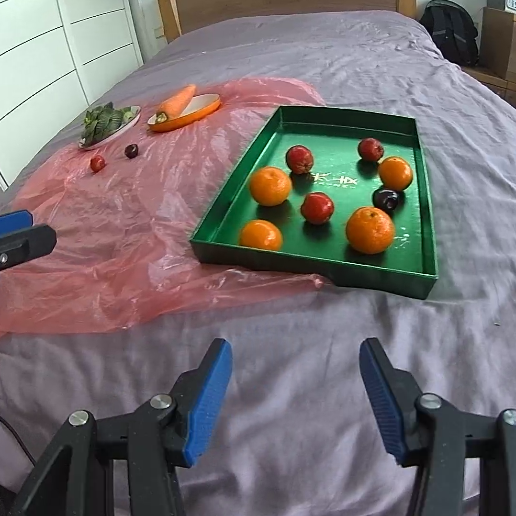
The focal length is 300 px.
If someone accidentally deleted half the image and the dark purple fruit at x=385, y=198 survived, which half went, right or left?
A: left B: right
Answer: A
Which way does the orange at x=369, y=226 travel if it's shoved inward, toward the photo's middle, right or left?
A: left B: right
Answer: A
